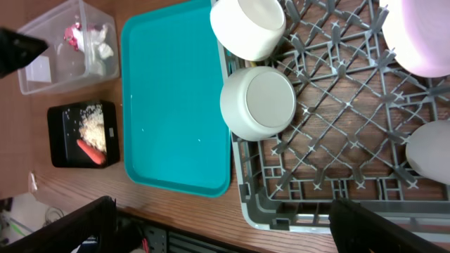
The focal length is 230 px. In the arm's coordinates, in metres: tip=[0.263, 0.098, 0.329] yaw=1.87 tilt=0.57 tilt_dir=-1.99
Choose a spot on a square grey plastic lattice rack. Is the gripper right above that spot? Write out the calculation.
Square grey plastic lattice rack: at (333, 158)
Going straight down, the gripper lands at: (306, 135)
Error right in the picture ≈ 0.043 m
Error up in the picture ≈ -0.036 m
Picture right, in the arm's axes = (cos(yaw), sin(yaw)) = (cos(1.87), sin(1.87)) = (-0.295, 0.956)
Picture up, in the arm's axes = (-sin(yaw), cos(yaw)) = (-0.956, -0.295)
Move = error right × picture right + error up × picture up = 0.043 × (-0.295, 0.956) + (-0.036) × (-0.956, -0.295) = (0.022, 0.052) m
Target = tip + move = (0.263, 0.098) + (0.022, 0.052) = (0.285, 0.150) m
Length of the move = √(0.022² + 0.052²) = 0.056 m
Lined up (within 0.02 m)? 0.056 ≥ 0.02, so no
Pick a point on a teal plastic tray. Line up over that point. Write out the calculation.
Teal plastic tray: at (177, 144)
Going straight down, the gripper lands at: (306, 135)
Error right in the picture ≈ -0.281 m
Error up in the picture ≈ -0.038 m
Picture right, in the arm's axes = (cos(yaw), sin(yaw)) = (cos(1.87), sin(1.87)) = (-0.295, 0.956)
Picture up, in the arm's axes = (-sin(yaw), cos(yaw)) = (-0.956, -0.295)
Move = error right × picture right + error up × picture up = -0.281 × (-0.295, 0.956) + (-0.038) × (-0.956, -0.295) = (0.119, -0.257) m
Target = tip + move = (0.263, 0.098) + (0.119, -0.257) = (0.382, -0.159) m
Length of the move = √(0.119² + (-0.257)²) = 0.283 m
Lined up already (within 0.02 m)? 0.283 ≥ 0.02, so no
